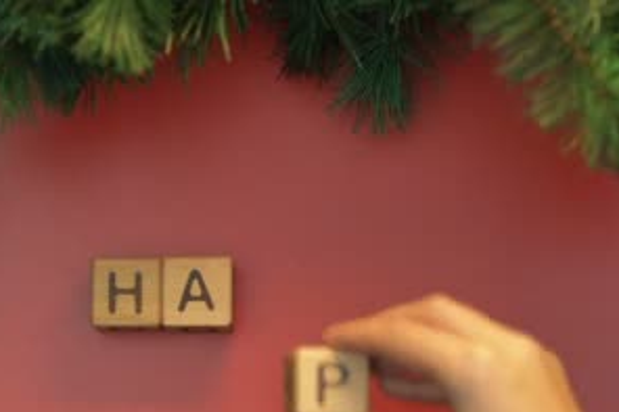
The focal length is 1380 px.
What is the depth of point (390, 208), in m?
0.633
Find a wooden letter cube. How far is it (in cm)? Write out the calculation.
Location: (327, 385)
Opposite edges: (289, 383), (367, 387)
Size in the image = sqrt((367 - 289)^2 + (387 - 383)^2) = 78 px
True size: about 3.0 cm
Depth = focal length * true size / size in the image = 1380 * 3.0 / 78 = 53.1 cm
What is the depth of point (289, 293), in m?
0.641
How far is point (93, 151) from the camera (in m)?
0.656
